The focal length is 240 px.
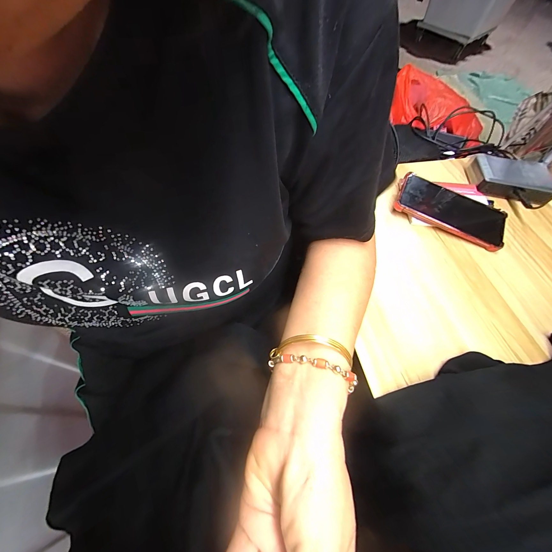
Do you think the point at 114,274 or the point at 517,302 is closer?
the point at 114,274

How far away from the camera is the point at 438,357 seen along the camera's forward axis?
0.276 meters

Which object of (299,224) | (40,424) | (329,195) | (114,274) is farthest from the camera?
(40,424)

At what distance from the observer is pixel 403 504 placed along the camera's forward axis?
0.197m

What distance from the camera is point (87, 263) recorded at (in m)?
0.160

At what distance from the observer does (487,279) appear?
1.107 feet

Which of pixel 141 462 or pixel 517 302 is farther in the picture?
pixel 517 302

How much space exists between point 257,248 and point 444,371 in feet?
0.796

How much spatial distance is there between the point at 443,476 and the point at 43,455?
1.744 feet

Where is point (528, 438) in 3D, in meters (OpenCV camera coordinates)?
(0.204, 0.131, 0.195)

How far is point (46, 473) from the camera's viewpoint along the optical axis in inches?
14.93

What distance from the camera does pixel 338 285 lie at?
0.221 m

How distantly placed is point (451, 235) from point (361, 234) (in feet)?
0.755

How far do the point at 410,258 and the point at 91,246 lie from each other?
14.44 inches

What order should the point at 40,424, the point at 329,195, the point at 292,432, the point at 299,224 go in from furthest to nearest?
the point at 40,424
the point at 299,224
the point at 329,195
the point at 292,432

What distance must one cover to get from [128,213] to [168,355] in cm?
17.8

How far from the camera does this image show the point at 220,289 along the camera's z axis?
19.9 cm

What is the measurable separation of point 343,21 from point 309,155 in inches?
2.43

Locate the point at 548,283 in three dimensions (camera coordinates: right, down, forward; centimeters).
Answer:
(38.4, 1.1, 34.1)

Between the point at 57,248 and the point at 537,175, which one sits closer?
the point at 57,248

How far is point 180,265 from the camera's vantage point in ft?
0.591

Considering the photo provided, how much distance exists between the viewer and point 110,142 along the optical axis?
0.133 meters

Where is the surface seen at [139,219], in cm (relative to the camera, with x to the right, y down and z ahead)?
(-8.9, -3.7, 15.8)
